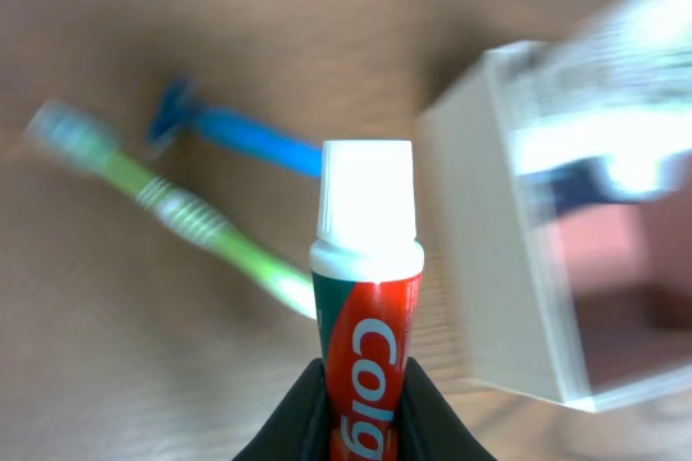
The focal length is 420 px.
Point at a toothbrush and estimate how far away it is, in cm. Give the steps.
Position in the image: (73, 135)
Edges: (168, 226), (190, 192)
Apparent size = √((190 - 168)² + (226 - 192)²) = 40 px
Real size ≈ 2.4 cm
Depth = focal length × real size / apparent size = 420 × 2.4 / 40 = 25.2 cm
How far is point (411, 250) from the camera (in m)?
0.072
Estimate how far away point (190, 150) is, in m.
0.254
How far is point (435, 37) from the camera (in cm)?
33.3
